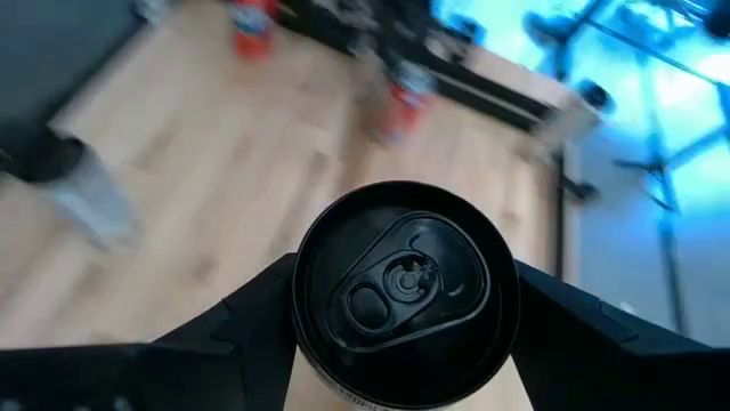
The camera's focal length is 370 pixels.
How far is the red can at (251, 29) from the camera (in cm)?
53.6
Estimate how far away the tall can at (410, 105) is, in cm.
53.7
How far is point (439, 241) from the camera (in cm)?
9.2
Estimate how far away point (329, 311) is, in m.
0.085
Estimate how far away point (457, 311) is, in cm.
8.6
